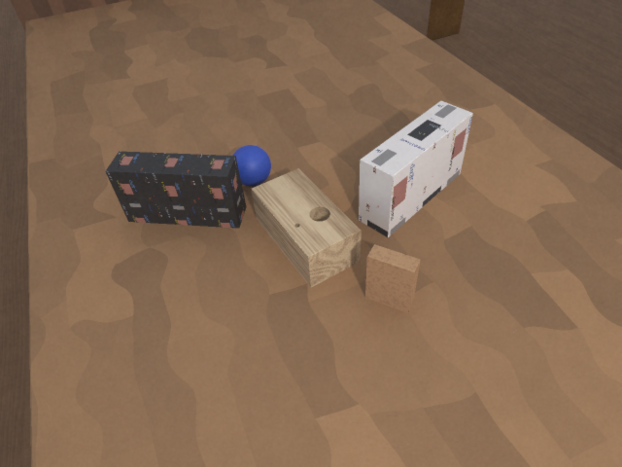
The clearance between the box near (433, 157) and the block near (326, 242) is 3.9 cm.
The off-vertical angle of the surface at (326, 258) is 0°.
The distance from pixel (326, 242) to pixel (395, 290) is 9.0 cm.
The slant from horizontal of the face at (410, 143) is 0°.
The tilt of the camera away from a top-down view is 44°.
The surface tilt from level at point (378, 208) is 90°.
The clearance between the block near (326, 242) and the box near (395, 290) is 3.7 cm.
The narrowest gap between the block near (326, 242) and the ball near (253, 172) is 4.4 cm.
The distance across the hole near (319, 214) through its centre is 2.4 cm.
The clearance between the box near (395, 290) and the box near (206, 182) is 19.1 cm.
